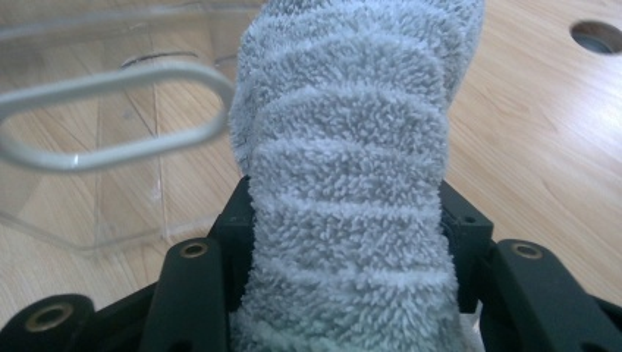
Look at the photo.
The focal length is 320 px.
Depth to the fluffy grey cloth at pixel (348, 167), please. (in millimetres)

70 millimetres

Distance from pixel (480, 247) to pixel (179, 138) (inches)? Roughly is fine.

9 inches

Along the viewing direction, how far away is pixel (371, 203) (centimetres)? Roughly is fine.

7 centimetres

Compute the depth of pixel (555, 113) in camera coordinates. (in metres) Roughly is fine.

0.26 metres

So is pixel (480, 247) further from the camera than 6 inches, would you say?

no

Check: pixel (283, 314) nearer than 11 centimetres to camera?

yes

